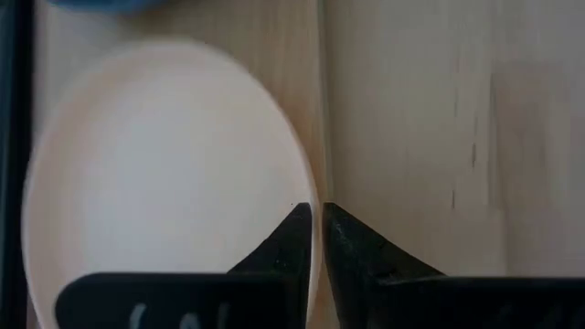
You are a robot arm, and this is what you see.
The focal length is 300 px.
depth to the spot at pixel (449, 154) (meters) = 0.147
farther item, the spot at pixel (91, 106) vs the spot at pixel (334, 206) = spot at pixel (91, 106)
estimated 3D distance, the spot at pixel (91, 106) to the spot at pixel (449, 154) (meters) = 0.213
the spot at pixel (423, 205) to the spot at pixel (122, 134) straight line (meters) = 0.182
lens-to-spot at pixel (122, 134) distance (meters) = 0.185
